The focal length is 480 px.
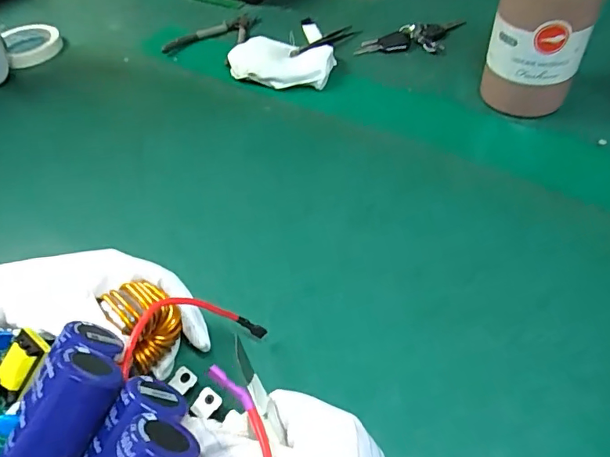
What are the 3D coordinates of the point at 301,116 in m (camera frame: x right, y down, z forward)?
(-0.003, -0.121, 0.514)

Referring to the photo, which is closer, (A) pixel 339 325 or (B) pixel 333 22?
(A) pixel 339 325

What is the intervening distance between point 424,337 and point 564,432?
3.90 inches

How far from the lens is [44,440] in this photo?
0.648 feet

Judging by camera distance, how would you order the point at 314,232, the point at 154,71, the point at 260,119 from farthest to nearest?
the point at 154,71 → the point at 260,119 → the point at 314,232

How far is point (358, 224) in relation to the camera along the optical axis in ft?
1.319

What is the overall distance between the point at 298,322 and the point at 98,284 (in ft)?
0.465

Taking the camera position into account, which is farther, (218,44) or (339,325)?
(218,44)

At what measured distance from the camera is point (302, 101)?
1.796 feet

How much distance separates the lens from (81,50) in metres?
0.677

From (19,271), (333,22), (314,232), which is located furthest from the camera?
(333,22)

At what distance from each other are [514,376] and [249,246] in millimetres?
226

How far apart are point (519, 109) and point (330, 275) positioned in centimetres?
30.5

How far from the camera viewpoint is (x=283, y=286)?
0.379 meters

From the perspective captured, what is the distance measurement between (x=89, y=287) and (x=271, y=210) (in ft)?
0.583

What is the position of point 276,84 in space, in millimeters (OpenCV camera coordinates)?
(-33, -171, 564)

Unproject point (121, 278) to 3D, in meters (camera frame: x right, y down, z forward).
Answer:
(-0.118, 0.033, 0.306)

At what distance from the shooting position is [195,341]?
1.054ft

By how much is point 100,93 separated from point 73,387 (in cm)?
48.2

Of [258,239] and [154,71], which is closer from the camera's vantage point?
[258,239]

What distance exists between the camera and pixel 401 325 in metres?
0.343

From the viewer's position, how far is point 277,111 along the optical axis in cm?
53.4

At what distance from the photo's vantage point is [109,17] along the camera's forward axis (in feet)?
2.423
